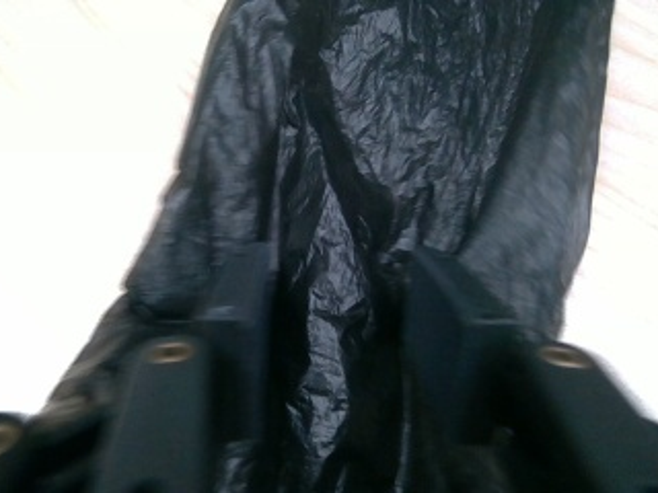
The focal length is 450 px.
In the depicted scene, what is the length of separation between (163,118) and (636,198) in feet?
0.46

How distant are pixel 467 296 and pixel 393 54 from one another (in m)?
0.08

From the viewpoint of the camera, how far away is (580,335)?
11.1cm

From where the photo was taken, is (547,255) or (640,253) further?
(640,253)

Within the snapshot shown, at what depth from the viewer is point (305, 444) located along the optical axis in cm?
8.5

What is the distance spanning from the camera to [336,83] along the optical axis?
0.399 feet

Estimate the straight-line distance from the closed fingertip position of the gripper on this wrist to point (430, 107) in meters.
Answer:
0.05

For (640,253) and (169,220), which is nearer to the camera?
(169,220)

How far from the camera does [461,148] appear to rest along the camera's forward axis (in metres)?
0.11

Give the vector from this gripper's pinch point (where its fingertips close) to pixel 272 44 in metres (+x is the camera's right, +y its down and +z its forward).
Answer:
(-0.016, -0.066, 0.013)

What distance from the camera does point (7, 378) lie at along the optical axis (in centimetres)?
10.1

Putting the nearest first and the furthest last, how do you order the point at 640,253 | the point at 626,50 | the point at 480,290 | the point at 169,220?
the point at 480,290, the point at 169,220, the point at 640,253, the point at 626,50

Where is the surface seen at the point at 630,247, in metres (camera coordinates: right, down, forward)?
(0.081, 0.000, 0.127)

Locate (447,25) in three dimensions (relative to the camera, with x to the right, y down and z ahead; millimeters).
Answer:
(34, -65, 134)

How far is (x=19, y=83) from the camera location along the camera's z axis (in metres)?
0.13

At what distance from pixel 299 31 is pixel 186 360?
104mm

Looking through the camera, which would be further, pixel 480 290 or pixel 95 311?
pixel 95 311

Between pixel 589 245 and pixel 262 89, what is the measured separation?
0.318 feet

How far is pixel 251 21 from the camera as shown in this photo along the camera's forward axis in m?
0.13

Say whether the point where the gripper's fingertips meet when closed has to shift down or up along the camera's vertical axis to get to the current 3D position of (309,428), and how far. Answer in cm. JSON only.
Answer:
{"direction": "down", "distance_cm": 2.7}

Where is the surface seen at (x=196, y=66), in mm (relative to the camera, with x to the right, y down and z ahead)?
(-43, -58, 141)

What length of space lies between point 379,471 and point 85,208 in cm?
10.0

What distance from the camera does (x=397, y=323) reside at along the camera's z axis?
0.10 m

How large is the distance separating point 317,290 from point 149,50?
4.10 inches

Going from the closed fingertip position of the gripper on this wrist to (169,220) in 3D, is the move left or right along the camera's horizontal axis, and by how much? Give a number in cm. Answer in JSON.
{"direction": "left", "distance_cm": 3.6}

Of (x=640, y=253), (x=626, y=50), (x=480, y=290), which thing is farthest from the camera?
(x=626, y=50)

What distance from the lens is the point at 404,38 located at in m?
0.13
